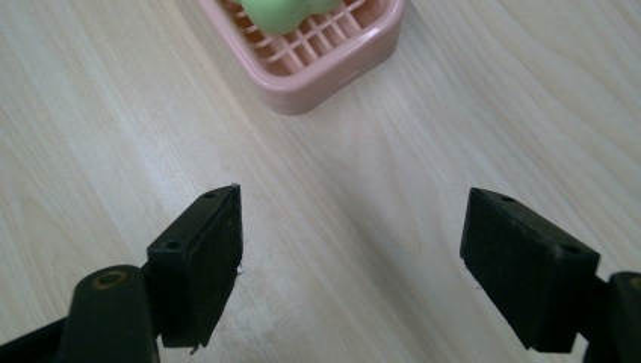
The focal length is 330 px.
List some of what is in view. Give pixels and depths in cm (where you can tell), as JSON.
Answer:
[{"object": "soap", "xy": [283, 12]}, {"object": "tray", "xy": [318, 52], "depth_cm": 16.5}]

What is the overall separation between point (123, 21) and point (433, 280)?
22.7 centimetres

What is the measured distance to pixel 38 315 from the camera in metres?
0.181

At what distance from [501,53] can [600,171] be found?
8.1 cm

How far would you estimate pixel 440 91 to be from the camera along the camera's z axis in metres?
0.178

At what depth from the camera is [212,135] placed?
0.598 feet

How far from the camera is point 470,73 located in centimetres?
17.8

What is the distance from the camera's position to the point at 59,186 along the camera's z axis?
0.185m

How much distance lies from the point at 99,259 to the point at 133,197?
3.9cm

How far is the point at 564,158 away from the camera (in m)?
0.173

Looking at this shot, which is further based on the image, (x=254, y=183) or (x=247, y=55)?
(x=254, y=183)

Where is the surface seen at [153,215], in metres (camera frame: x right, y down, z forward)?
(-0.092, 0.019, 0.181)

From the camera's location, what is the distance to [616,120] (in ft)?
0.567

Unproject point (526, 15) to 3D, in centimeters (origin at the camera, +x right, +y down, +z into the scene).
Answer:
(11.3, -9.0, 17.8)

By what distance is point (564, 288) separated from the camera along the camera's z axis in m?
0.065

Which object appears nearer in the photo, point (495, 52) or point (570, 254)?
point (570, 254)

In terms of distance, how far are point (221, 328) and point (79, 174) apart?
118 millimetres

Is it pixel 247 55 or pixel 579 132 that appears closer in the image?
pixel 247 55
